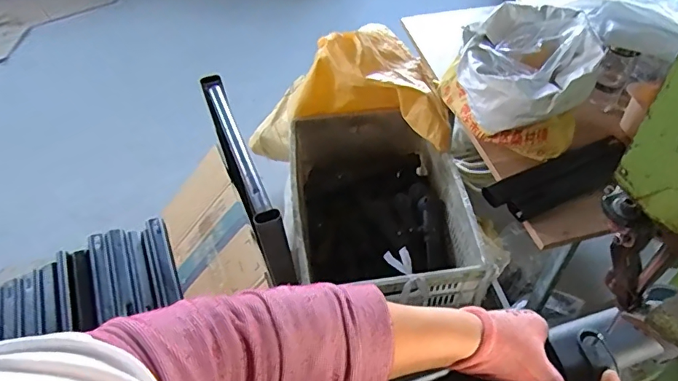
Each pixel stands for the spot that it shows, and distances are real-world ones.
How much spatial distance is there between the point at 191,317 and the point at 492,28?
798mm

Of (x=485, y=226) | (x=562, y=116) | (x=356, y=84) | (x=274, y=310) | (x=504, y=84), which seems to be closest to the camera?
(x=274, y=310)

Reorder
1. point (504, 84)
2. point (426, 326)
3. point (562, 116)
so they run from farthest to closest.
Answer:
1. point (562, 116)
2. point (504, 84)
3. point (426, 326)

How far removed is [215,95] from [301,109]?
1.664 feet

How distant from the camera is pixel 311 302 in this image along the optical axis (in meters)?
0.349

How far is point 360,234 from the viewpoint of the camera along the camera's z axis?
151.7cm

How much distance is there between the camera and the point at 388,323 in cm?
35.3

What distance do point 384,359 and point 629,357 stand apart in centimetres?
25.9

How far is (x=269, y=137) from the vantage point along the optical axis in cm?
175.8

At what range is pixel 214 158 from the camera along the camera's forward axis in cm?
131.5

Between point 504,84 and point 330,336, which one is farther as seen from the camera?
point 504,84

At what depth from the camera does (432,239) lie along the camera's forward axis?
1.471m

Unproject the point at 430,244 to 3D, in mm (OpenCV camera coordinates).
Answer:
(285, 167, 1458)

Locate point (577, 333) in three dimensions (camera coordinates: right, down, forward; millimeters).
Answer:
(227, 136, 436)

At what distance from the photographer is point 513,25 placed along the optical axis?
2.869ft

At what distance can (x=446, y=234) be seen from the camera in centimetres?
149.0

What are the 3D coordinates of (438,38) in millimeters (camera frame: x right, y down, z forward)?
(278, -427, 1327)

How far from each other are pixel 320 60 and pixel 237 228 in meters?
0.544

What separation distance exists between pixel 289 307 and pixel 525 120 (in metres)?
0.640

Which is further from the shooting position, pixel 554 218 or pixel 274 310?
pixel 554 218

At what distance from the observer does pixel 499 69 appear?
837 millimetres

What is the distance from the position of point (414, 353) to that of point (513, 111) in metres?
0.565

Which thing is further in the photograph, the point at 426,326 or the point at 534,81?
the point at 534,81
